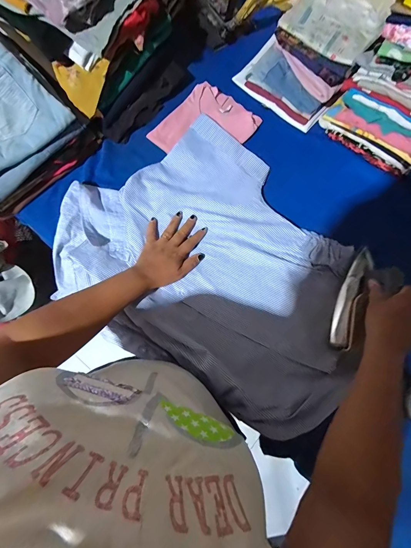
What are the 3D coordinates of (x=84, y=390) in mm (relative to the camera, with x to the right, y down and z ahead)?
(-101, 98, 227)

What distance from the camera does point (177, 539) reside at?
0.157 meters

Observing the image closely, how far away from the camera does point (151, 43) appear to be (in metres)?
0.523

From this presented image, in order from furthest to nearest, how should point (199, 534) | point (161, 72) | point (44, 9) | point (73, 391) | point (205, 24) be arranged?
point (205, 24) → point (161, 72) → point (44, 9) → point (73, 391) → point (199, 534)

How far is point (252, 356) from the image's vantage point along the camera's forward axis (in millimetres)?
475

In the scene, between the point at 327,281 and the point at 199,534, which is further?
the point at 327,281

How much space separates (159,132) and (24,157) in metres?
0.265

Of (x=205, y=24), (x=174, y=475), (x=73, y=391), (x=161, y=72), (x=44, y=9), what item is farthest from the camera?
(x=205, y=24)

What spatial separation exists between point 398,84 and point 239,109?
29.5cm

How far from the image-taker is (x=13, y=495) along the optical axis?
0.152 meters

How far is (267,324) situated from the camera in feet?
1.636

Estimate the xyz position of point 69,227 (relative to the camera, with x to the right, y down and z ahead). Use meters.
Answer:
(-0.259, -0.088, 0.512)

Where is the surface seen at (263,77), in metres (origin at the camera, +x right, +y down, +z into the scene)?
(0.125, -0.422, 0.581)

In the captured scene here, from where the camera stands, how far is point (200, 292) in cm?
51.1

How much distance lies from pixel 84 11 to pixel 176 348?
556mm

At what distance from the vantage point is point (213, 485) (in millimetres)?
189

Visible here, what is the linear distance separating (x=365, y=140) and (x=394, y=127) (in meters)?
0.051

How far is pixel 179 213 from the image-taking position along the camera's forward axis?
0.545 metres

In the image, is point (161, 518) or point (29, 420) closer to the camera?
point (161, 518)

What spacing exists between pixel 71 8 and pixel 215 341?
56.8 cm

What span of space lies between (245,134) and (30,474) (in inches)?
24.40

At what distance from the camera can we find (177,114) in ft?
1.933

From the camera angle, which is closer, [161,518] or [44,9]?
[161,518]
